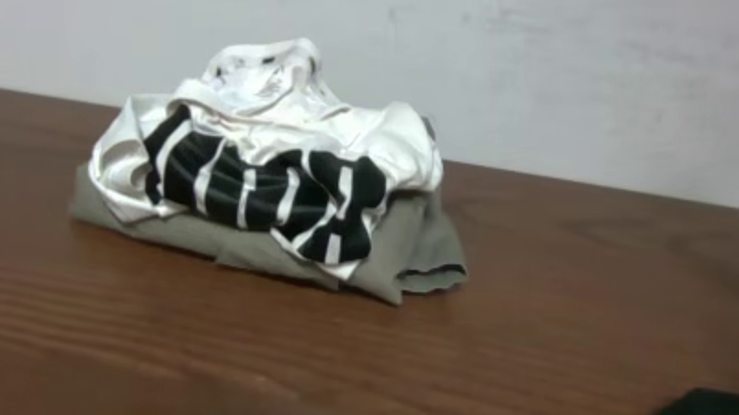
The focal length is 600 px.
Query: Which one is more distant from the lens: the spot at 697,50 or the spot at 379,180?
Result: I'd go with the spot at 697,50.
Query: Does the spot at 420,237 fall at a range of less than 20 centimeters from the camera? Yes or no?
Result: no
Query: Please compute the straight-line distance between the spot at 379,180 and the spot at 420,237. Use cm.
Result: They're about 6.1 centimeters apart.
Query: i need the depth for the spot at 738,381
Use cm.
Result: Approximately 37.8 centimeters.
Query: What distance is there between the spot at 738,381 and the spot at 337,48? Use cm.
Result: Estimated: 42.7 centimeters.
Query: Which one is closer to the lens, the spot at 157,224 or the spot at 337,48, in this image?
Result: The spot at 157,224 is closest.
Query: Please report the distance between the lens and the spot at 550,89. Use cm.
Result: Close to 58.1 centimeters.
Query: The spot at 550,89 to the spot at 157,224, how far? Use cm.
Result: Just about 38.6 centimeters.
